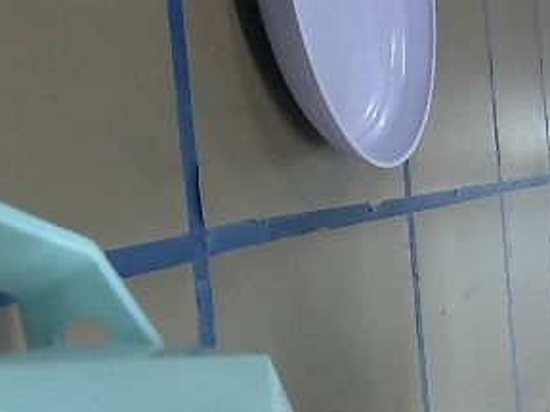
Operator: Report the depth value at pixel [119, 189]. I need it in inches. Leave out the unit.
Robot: 11.0
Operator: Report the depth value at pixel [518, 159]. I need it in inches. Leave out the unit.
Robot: 32.4
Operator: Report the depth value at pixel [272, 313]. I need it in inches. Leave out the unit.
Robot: 14.5
